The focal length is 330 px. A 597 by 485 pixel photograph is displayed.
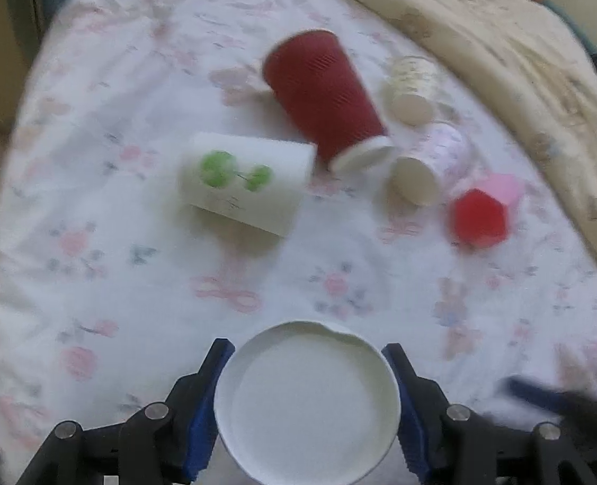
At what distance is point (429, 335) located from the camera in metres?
0.254

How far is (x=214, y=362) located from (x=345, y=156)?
0.666ft

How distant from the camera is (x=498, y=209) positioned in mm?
275

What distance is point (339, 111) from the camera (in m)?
0.254

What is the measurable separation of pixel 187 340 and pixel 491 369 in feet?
0.876

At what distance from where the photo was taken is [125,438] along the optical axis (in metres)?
0.061

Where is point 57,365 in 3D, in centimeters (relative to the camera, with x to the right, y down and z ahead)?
(-14.8, 7.1, 14.8)

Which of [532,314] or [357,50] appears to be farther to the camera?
[357,50]

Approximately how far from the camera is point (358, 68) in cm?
38.1

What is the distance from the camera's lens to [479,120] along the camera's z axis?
40.2 centimetres

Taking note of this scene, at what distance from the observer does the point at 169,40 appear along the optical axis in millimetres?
288

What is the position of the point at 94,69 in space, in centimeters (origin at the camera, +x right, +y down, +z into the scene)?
(-19.9, -17.3, 24.0)

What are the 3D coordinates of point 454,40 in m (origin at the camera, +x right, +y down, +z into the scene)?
(0.245, -0.330, 0.406)

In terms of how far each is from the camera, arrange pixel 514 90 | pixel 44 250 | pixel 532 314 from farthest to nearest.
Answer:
pixel 514 90, pixel 532 314, pixel 44 250

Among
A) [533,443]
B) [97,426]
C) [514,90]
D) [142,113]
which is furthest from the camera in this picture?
[514,90]

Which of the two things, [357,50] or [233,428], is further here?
[357,50]

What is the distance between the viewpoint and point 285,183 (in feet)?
0.644

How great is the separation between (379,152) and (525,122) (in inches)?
13.11

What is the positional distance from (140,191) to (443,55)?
19.15 inches

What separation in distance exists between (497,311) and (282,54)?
0.325 m

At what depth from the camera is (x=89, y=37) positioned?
10.11 inches

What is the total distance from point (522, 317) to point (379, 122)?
256 mm

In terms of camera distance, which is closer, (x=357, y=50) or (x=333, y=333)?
(x=333, y=333)
